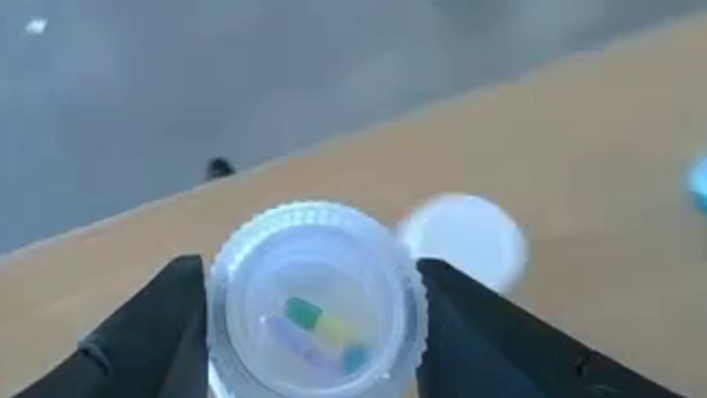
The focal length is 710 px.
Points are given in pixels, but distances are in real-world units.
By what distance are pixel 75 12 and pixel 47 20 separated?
6.9cm

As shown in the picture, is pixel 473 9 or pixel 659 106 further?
pixel 473 9

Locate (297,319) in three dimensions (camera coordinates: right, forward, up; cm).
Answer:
(-0.8, 10.0, -1.7)

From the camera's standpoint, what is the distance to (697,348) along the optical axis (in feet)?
0.765

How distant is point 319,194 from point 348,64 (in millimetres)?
1210

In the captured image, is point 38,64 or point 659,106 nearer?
point 659,106

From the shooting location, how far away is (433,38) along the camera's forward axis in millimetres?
1443

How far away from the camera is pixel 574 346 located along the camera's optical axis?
82 millimetres

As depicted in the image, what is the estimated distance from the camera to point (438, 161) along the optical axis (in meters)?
0.255

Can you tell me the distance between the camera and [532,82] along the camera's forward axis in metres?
0.267

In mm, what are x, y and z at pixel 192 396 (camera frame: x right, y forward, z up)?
(-19, 82, -23)

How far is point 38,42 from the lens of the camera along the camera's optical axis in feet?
4.974

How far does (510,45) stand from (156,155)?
72.4 cm

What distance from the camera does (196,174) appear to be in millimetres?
1342

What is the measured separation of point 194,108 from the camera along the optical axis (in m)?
1.412

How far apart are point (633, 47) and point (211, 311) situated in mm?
221

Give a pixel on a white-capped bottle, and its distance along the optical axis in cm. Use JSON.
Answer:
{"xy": [308, 322], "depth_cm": 10.0}
